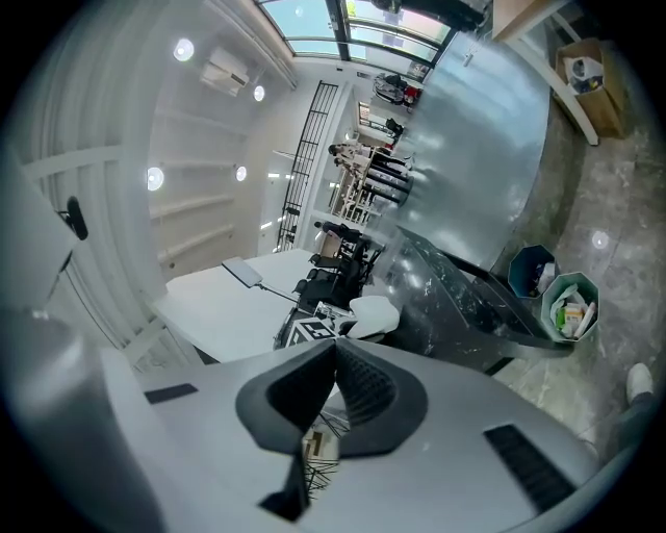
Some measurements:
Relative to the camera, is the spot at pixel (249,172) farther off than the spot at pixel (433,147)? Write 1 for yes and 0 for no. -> 1
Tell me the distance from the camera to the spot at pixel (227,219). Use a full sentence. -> The range from the camera to the spot at pixel (227,219) is 5.47 meters.
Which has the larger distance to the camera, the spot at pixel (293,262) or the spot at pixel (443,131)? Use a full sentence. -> Of the spot at pixel (293,262) and the spot at pixel (443,131), the one sitting further away is the spot at pixel (293,262).
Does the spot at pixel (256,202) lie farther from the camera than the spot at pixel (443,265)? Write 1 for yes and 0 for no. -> 1
